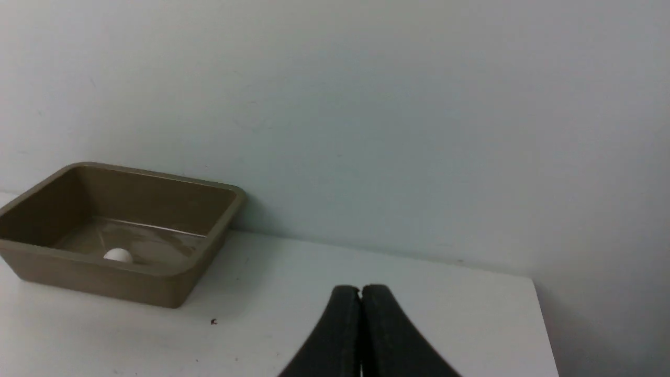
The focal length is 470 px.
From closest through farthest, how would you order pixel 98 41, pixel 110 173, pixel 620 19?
pixel 620 19 → pixel 98 41 → pixel 110 173

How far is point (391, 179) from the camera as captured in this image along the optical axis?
72.7 centimetres

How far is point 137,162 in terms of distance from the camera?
784 mm

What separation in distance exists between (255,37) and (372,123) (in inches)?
7.82

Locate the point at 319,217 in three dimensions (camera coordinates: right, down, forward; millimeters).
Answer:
(-43, 34, 787)

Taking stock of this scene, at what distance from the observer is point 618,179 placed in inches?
26.44

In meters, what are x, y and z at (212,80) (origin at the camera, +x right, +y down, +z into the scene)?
(-0.191, -0.168, 0.684)

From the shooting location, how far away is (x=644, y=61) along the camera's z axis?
0.585 meters

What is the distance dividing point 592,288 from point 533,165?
0.256 meters

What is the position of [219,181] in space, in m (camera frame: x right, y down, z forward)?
(-0.207, -0.025, 0.780)

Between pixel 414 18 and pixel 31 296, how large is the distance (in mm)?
627

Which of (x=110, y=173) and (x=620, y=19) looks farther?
(x=110, y=173)

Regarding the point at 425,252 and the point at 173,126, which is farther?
the point at 425,252

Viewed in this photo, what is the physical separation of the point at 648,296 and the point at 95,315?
0.829 m

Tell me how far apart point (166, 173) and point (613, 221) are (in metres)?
0.701

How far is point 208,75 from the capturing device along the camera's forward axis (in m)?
0.681

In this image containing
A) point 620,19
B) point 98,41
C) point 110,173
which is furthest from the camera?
point 110,173

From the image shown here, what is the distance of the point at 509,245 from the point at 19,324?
2.292 feet

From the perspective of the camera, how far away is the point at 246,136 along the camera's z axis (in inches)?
28.59

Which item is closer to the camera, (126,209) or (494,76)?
(494,76)

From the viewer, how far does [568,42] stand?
0.586 meters

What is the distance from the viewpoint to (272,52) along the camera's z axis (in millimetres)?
648

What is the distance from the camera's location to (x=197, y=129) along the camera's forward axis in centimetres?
73.2
